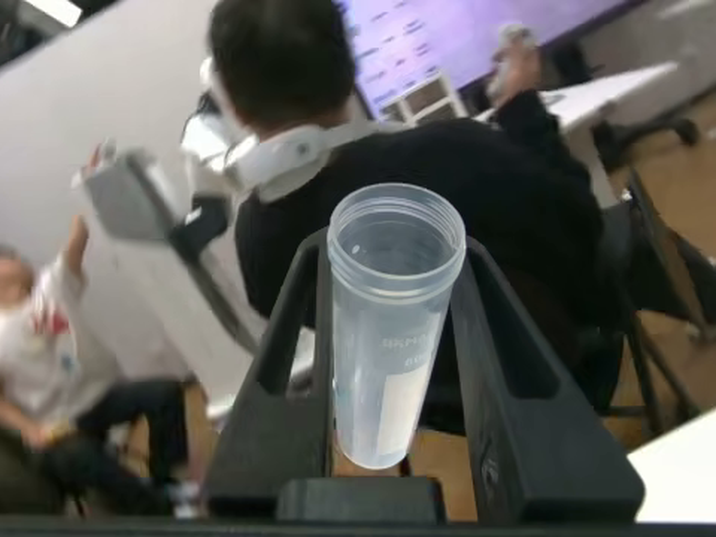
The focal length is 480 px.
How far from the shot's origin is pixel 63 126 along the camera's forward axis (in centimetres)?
271.6

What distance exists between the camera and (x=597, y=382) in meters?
0.812

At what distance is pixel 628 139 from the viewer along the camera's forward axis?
281.1 centimetres

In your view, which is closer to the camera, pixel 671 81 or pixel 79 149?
pixel 79 149

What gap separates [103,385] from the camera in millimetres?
1981

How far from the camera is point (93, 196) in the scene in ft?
5.372

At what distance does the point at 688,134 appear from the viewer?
257.8 centimetres

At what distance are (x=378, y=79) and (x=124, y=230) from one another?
1614mm

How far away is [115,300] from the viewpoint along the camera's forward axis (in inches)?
118.99

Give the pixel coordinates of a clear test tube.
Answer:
[385,343]

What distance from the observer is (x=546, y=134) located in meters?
0.805

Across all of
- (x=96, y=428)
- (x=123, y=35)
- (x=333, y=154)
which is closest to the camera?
(x=333, y=154)

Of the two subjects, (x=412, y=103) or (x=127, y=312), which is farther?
(x=127, y=312)

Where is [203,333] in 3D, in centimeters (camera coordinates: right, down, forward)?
(-59.1, 24.8, 183.3)

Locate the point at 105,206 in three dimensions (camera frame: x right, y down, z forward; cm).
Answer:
(-88.1, -21.6, 165.2)

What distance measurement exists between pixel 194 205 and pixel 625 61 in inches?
112.99

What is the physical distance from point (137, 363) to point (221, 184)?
198.9cm

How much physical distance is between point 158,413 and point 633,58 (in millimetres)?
3414
